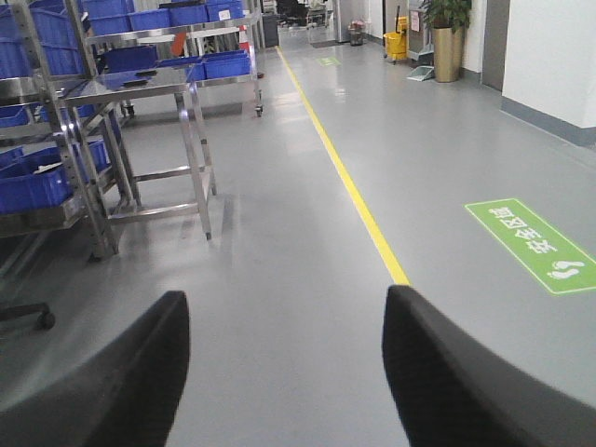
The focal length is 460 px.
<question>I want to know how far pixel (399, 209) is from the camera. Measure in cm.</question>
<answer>around 235.9 centimetres</answer>
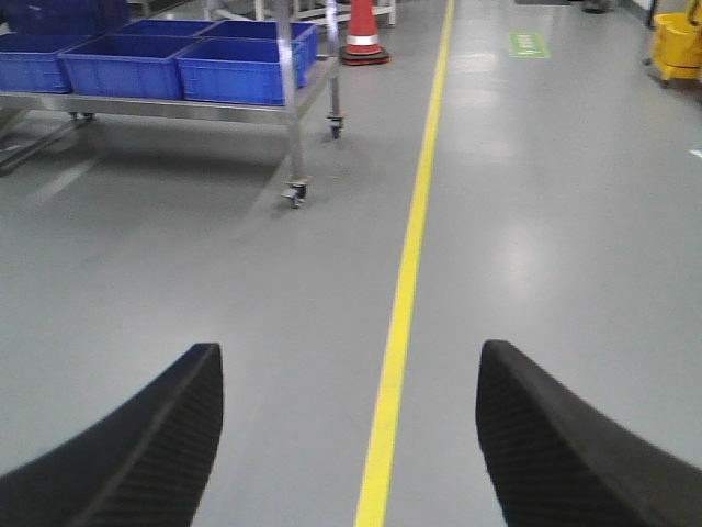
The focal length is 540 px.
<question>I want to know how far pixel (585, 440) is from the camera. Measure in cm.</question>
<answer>around 7.9 centimetres</answer>
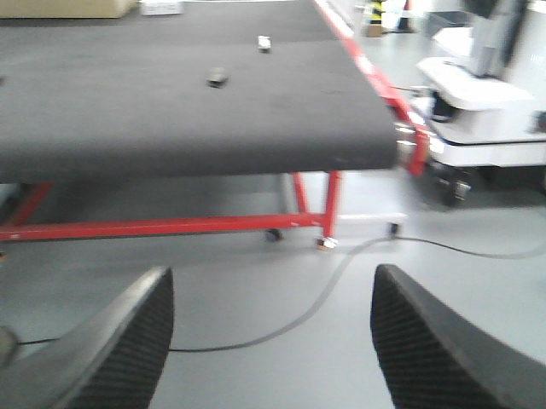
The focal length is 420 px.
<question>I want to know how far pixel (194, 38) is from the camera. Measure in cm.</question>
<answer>around 108.2 centimetres</answer>
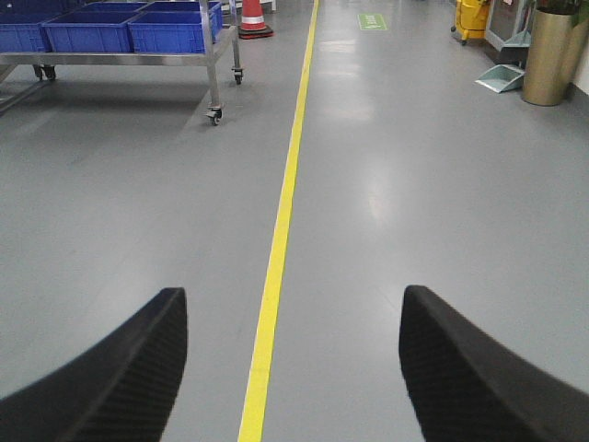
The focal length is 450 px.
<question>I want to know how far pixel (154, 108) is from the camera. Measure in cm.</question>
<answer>around 294.2 centimetres</answer>
